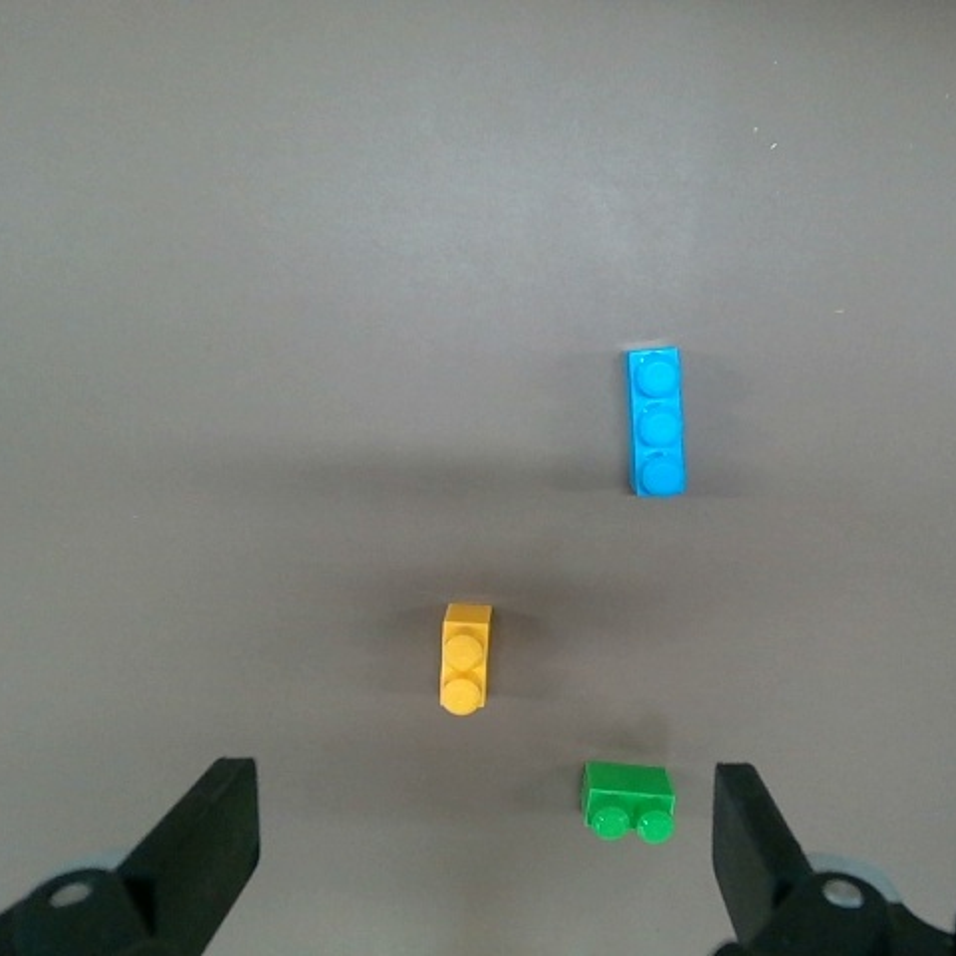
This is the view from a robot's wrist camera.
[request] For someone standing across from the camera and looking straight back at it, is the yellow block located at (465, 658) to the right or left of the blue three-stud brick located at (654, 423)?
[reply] right
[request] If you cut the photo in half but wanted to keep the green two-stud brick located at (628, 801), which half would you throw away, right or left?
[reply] left
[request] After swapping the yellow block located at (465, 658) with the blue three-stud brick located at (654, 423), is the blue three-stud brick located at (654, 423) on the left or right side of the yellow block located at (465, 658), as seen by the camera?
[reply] left
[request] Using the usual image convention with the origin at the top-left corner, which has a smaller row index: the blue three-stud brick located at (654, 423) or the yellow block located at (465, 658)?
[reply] the blue three-stud brick
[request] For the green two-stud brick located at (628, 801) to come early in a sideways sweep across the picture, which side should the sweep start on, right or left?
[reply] right
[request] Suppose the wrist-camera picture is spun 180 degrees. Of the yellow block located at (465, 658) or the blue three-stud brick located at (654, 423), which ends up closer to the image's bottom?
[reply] the blue three-stud brick
